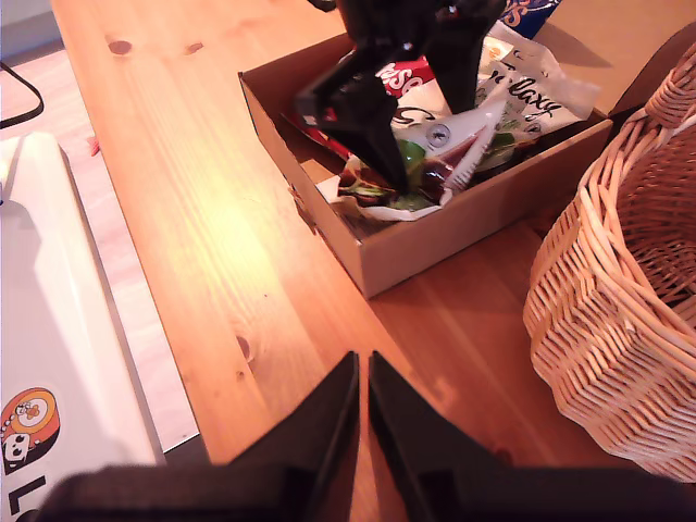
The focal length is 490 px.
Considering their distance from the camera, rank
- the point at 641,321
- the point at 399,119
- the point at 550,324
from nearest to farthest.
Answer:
the point at 641,321 < the point at 550,324 < the point at 399,119

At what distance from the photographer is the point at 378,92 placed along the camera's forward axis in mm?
267

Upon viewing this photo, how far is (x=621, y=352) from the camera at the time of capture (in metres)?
0.217

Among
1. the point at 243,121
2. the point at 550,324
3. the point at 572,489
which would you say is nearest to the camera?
the point at 572,489

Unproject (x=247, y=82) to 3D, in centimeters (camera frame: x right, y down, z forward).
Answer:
(-8.4, -14.2, 38.6)

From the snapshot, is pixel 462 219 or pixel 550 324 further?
pixel 462 219

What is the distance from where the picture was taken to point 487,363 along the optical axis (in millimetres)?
320

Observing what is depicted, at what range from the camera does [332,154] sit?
1.412ft

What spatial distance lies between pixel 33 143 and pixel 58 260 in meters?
0.146

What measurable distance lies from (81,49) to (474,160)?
48.4cm

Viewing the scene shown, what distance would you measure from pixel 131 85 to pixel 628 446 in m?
0.529

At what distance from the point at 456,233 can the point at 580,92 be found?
0.436 ft

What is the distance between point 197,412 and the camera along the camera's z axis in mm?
315

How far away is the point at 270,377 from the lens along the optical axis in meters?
0.324

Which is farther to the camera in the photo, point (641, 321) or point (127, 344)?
point (127, 344)

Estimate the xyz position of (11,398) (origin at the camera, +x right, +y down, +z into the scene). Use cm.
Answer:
(-21.5, 8.4, 30.9)

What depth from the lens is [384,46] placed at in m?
0.274

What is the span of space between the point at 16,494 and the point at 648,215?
431 millimetres

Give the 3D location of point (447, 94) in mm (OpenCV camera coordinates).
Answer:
(66, -121, 352)

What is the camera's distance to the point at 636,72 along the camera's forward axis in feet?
1.200

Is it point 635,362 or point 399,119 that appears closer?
point 635,362

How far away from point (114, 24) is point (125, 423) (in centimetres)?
49.0

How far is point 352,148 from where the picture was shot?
1.009 feet
